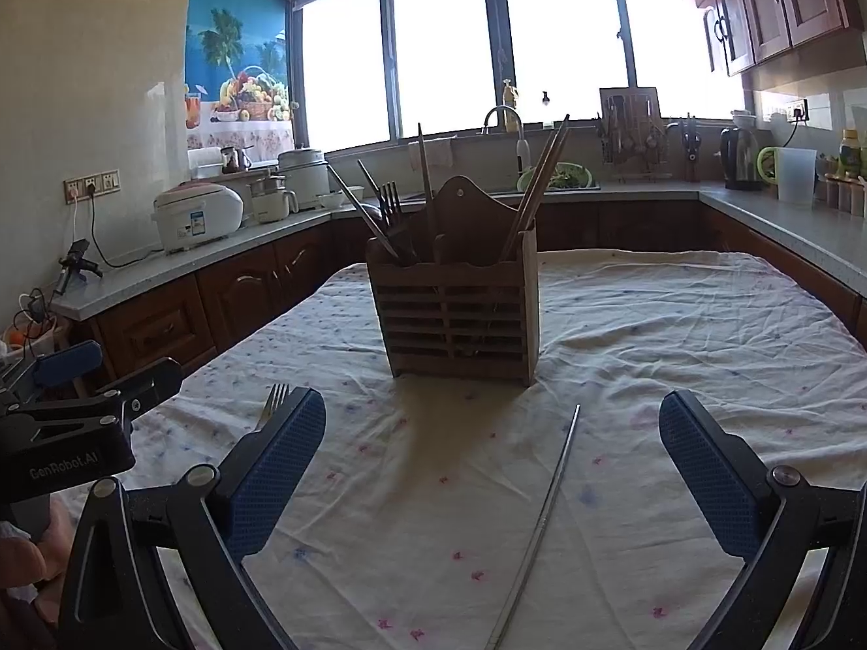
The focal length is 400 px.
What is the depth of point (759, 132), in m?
1.55
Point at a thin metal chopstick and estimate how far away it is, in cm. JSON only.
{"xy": [559, 472], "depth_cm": 24.3}
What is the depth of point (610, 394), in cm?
32.2
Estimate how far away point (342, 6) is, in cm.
199.5
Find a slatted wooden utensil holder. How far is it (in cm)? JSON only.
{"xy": [461, 313], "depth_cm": 34.8}
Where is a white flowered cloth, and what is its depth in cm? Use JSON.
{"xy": [388, 563], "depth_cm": 17.7}
